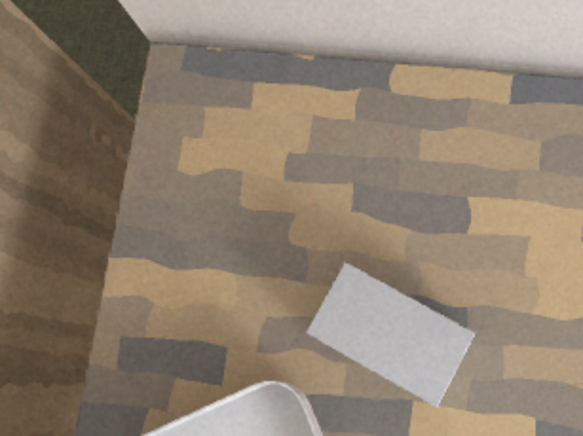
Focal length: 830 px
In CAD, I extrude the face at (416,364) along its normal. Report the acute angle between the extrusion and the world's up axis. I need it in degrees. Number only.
0
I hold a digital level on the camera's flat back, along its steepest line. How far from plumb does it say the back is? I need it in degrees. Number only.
76
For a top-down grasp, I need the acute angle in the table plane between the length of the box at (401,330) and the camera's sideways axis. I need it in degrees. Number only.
30
